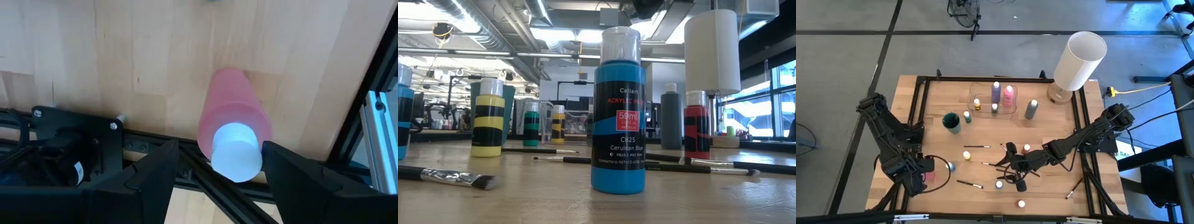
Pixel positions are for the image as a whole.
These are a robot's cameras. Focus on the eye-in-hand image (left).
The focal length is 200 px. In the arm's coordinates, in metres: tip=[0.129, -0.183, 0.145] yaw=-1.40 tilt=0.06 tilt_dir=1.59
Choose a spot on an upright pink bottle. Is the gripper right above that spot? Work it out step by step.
Upright pink bottle: at (233, 121)
Where the gripper would land: (219, 149)
Error right in the picture ≈ 0.009 m
Error up in the picture ≈ 0.010 m
Picture right, in the arm's axes = (cos(yaw), sin(yaw)) = (cos(-1.40), sin(-1.40)) = (0.170, -0.985)
Picture up, in the arm's axes = (-sin(yaw), cos(yaw)) = (0.985, 0.170)
Move = error right · picture right + error up · picture up = 0.009 · (0.170, -0.985) + 0.010 · (0.985, 0.170) = (0.011, -0.007) m
New position = tip + move = (0.129, -0.183) + (0.011, -0.007) = (0.140, -0.190) m
Length of the move = √(0.011² + (-0.007)²) = 0.013 m
Lined up (within 0.02 m)? 0.013 < 0.02, so yes
